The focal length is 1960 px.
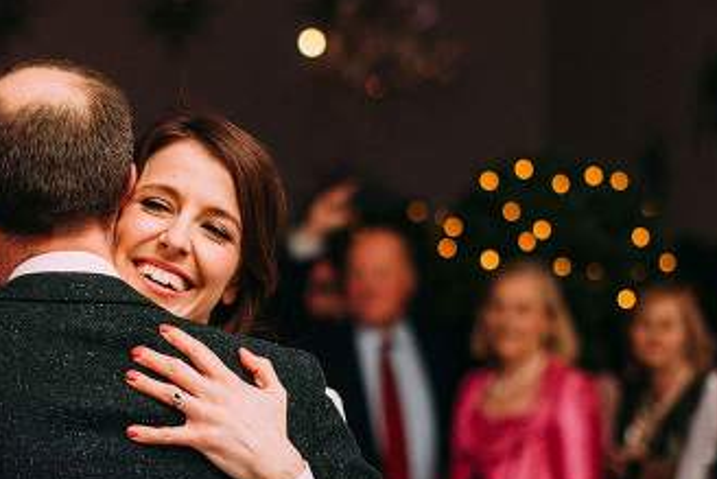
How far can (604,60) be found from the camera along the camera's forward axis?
471 inches

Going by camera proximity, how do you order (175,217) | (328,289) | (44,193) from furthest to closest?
(328,289), (175,217), (44,193)

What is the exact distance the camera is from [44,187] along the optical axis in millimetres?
1964

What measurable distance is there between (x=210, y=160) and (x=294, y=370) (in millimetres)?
551

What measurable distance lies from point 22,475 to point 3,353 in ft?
0.41

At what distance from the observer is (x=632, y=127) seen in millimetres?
11439

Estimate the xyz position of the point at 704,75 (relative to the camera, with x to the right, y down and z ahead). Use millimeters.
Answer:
(1773, -841, 10194)

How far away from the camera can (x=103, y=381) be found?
193cm

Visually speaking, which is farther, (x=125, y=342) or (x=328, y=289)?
(x=328, y=289)

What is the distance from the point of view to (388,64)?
11700 millimetres

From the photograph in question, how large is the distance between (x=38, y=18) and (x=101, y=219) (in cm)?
1086

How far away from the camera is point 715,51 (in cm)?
1014

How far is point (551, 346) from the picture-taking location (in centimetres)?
589

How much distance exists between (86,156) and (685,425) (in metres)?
4.15

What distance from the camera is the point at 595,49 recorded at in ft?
39.8

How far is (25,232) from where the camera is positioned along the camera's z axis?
2001mm

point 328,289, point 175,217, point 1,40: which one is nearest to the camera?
point 175,217

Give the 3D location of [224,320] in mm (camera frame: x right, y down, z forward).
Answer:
(-190, 114, 2760)

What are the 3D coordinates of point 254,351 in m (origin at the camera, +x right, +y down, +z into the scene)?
(-0.11, 0.12, 2.10)

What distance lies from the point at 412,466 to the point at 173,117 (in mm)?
3497

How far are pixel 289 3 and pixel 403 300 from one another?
272 inches

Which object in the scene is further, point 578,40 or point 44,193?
point 578,40

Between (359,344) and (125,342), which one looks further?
(359,344)
